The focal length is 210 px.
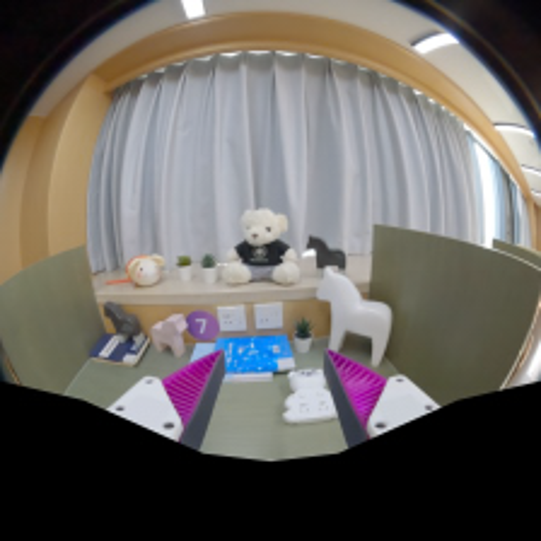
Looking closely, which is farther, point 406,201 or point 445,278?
point 406,201

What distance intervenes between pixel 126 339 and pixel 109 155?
1.047 meters

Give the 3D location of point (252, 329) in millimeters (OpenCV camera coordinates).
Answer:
(-61, 196, 673)

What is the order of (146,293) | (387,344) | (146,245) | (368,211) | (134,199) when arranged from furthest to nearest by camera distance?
1. (368,211)
2. (146,245)
3. (134,199)
4. (146,293)
5. (387,344)

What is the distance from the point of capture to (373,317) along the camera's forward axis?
19.67 inches

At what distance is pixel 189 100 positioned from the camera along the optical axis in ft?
2.682

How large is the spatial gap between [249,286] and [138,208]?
733 millimetres

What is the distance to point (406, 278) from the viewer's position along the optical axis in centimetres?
46.3

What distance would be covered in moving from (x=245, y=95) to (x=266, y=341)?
1152mm

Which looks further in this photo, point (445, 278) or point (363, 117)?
point (363, 117)

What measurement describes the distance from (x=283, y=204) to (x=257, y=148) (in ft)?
1.118

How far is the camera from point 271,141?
97.9 cm

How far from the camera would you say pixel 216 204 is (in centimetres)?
94.6

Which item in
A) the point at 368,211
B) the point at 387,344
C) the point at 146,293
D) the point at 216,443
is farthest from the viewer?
the point at 368,211

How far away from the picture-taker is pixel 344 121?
2.935ft

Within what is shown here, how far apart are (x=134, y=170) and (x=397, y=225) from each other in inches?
60.34

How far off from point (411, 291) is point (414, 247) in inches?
4.29

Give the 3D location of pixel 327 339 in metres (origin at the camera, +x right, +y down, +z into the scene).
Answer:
(0.195, 0.240, 0.686)

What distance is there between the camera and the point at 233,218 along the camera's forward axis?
3.252 feet

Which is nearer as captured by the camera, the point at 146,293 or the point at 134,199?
the point at 146,293

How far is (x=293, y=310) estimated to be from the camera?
66.4 centimetres

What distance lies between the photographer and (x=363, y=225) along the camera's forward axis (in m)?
1.108

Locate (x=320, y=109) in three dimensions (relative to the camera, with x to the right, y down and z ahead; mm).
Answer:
(287, -934, 942)
